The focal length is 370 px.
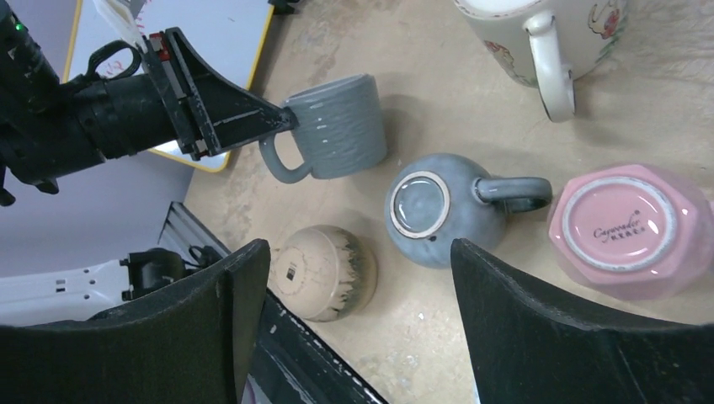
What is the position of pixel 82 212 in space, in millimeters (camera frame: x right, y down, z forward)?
(-513, 8, 660)

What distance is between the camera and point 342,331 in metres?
0.423

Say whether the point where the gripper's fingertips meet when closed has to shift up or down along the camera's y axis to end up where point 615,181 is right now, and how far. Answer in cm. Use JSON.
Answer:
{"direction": "up", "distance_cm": 2.9}

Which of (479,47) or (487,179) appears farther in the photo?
(479,47)

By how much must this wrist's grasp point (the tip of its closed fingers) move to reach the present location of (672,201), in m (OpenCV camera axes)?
(0.144, -0.018, 0.018)

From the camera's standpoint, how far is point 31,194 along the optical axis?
0.600 m

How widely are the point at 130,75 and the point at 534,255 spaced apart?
35.8cm

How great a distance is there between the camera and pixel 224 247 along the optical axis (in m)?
0.617

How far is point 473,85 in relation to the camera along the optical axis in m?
0.365

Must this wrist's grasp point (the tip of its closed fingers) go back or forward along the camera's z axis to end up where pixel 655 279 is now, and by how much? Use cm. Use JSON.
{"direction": "forward", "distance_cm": 1.9}

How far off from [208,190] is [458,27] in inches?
20.34

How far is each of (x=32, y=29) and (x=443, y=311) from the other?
69.3 centimetres

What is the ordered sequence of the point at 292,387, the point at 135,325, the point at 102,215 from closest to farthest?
the point at 135,325, the point at 292,387, the point at 102,215

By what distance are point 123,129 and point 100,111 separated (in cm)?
1.8

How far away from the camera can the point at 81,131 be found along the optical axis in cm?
25.9

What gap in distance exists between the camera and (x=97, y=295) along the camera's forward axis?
1.408ft

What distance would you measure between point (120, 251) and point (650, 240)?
33.36 inches

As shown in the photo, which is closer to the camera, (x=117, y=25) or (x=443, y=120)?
(x=117, y=25)

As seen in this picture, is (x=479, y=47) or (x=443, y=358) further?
(x=479, y=47)

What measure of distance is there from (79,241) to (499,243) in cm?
74.1

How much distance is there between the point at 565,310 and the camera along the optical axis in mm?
76

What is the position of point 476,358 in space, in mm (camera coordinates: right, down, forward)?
(36, 48, 117)

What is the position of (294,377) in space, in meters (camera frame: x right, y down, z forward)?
(-0.087, 0.211, 0.454)

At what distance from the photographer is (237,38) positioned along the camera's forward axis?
0.577 m

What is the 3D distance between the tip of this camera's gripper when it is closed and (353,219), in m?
0.290

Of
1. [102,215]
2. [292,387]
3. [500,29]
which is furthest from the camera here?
[102,215]

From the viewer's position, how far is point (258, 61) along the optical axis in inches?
23.30
